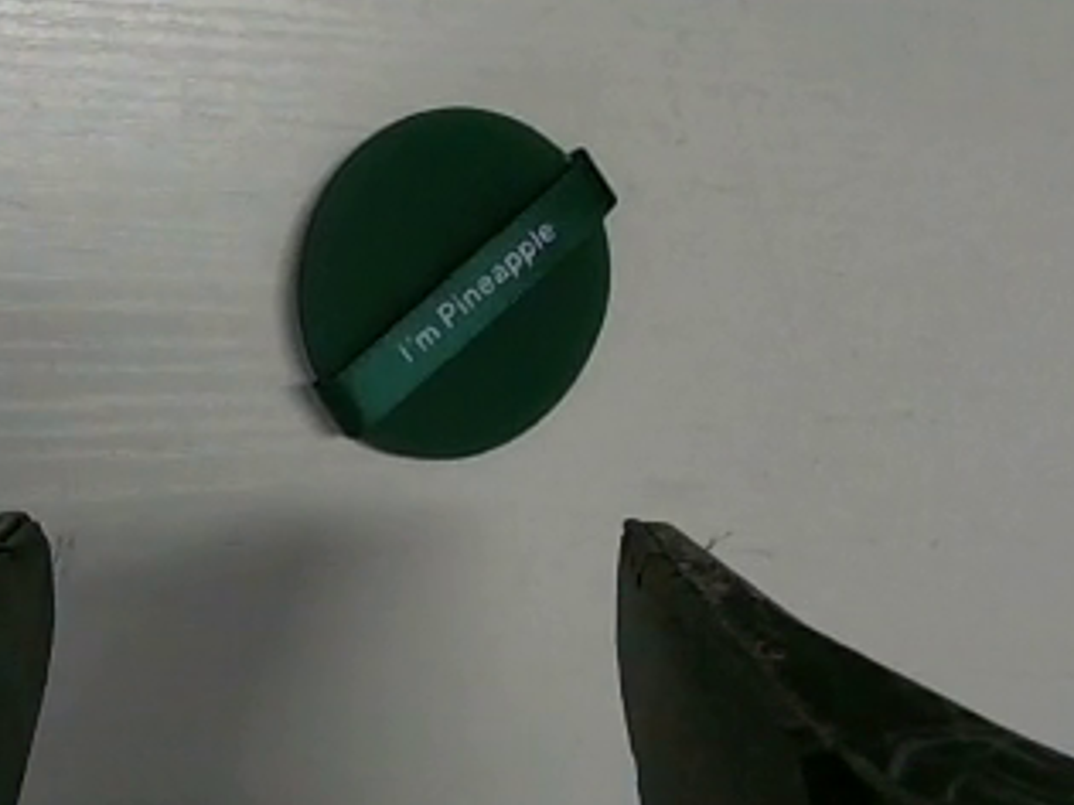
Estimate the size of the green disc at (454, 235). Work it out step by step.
Physical size ≈ 5.2 cm
Edges: (446, 459), (459, 111)
Size in the image = √((459 - 446)² + (459 - 111)²) = 348 px
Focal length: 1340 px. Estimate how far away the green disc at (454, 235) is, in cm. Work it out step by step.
Distance = focal length × physical size / size in the image = 1340 × 5.2 / 348 = 20.0 cm
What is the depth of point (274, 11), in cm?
18.8
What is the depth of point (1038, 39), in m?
0.240
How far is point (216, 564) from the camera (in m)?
0.200
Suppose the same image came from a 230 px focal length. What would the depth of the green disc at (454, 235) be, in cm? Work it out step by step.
Distance = focal length × physical size / size in the image = 230 × 5.2 / 348 = 3.4 cm
